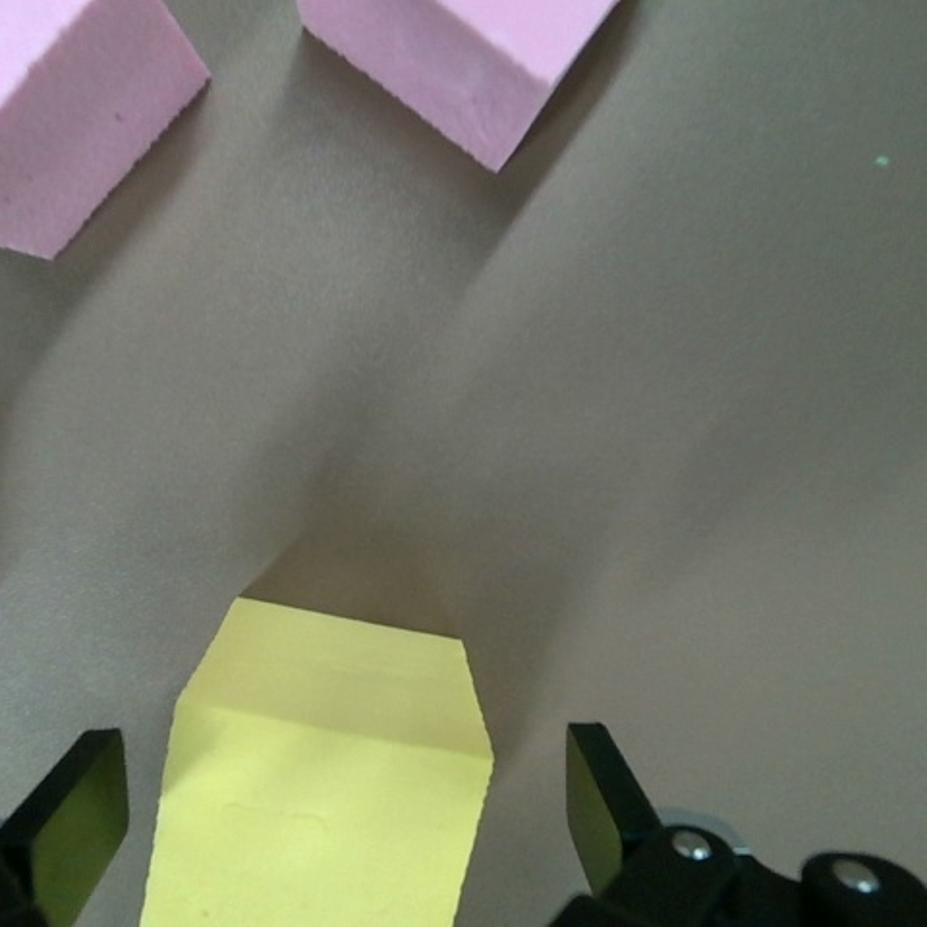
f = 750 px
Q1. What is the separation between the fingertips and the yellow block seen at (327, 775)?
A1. The fingertips are 1.1 in from the yellow block seen at (327, 775).

